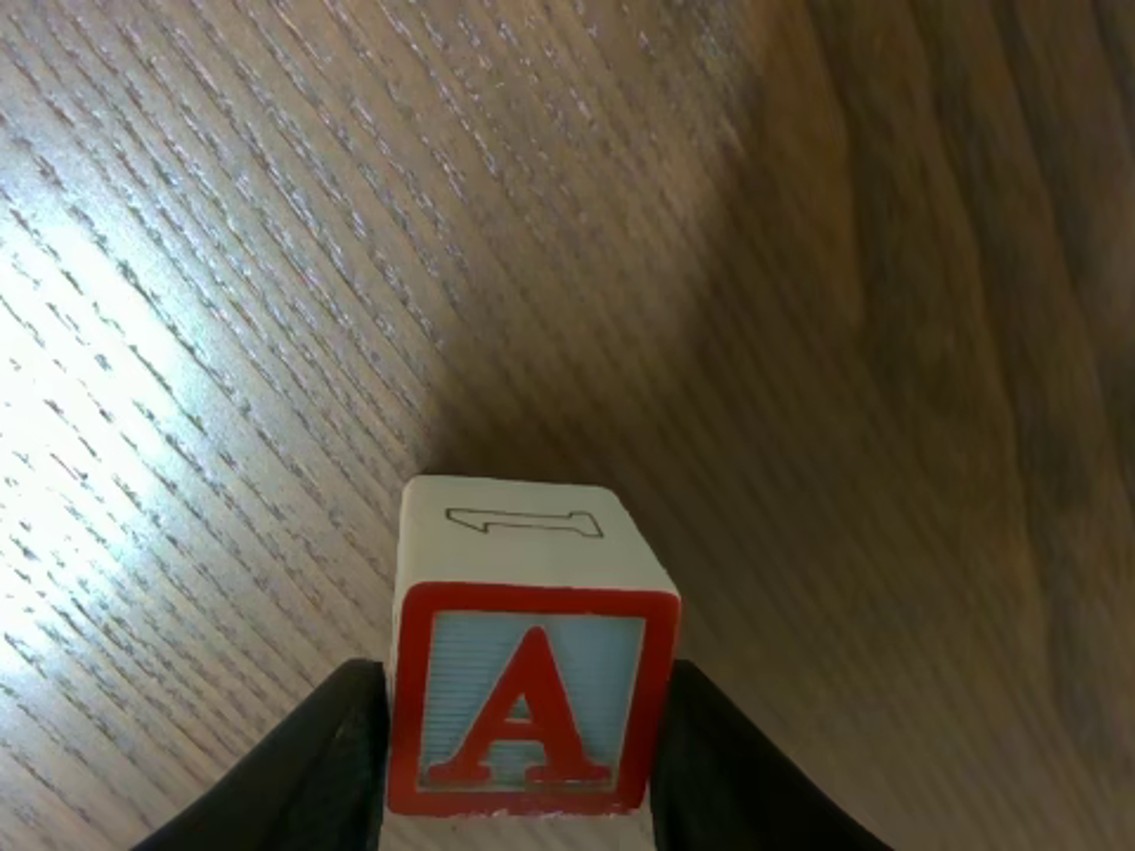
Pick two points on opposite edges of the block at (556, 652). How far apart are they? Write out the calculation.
Real size: about 3.0 cm
Opposite edges: (394, 644), (670, 658)
Size in pixels = sqrt((670 - 394)^2 + (658 - 644)^2) = 276 px
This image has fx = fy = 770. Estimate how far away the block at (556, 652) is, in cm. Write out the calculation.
Distance = focal length * real size / size in pixels = 770 * 3.0 / 276 = 8.4 cm
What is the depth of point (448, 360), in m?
0.102
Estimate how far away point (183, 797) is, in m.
0.117
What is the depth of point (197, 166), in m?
0.091
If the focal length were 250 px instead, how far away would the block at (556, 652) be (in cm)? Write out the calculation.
Distance = focal length * real size / size in pixels = 250 * 3.0 / 276 = 2.7 cm
